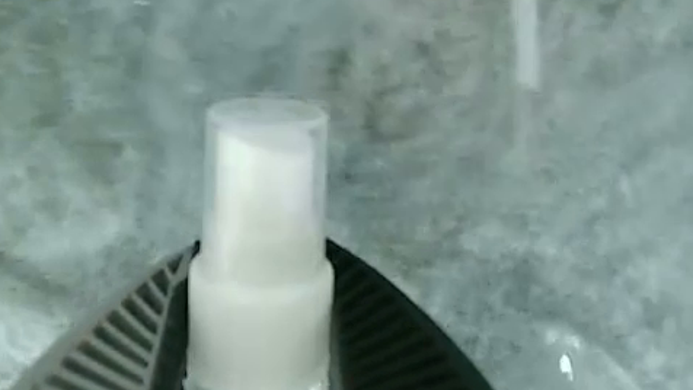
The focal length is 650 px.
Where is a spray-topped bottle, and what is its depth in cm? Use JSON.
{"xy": [259, 268], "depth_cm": 10.9}
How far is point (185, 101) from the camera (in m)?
0.139
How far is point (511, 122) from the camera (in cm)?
13.9
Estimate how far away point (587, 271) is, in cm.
15.3
